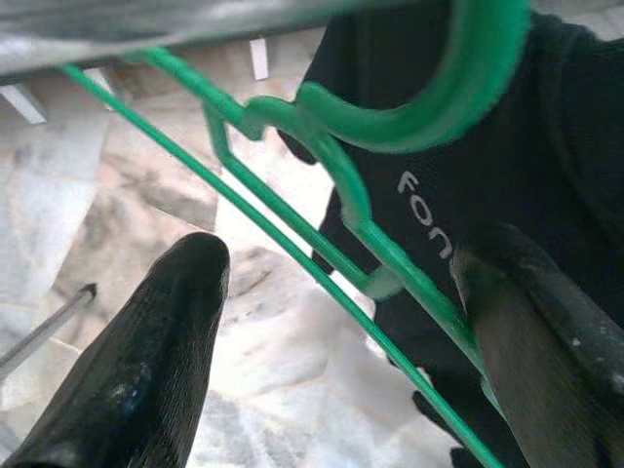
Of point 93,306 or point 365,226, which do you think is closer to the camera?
point 365,226

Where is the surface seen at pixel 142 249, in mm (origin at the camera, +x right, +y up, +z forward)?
(-385, -36, 888)

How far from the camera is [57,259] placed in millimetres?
872

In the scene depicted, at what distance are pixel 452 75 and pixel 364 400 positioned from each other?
79.9cm

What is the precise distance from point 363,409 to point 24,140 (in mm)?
1043

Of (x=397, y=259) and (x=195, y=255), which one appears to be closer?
(x=195, y=255)

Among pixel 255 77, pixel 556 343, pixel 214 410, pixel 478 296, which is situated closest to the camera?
pixel 556 343

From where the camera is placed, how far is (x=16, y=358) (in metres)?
0.60

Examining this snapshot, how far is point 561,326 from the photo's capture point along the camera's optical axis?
0.06 m

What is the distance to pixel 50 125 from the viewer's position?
1.02 meters

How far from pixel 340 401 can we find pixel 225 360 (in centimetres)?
24.4

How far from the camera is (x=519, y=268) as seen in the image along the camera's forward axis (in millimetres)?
75

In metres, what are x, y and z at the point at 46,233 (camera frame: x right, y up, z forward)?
(-0.612, -0.001, 0.896)

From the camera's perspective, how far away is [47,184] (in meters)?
0.95

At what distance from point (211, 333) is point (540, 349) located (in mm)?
60

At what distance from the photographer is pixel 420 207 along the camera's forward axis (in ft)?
0.85

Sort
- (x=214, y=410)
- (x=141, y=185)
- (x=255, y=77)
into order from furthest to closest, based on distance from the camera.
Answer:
(x=255, y=77) → (x=141, y=185) → (x=214, y=410)

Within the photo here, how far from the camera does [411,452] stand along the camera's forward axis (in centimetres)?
74.0

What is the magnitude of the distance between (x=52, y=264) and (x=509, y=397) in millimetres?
1004

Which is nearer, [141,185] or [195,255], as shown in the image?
[195,255]

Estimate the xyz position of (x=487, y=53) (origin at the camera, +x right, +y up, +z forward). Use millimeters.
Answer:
(26, 27, 59)

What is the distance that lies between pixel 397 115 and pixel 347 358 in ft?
2.58

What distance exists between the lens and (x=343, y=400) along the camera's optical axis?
2.536 ft
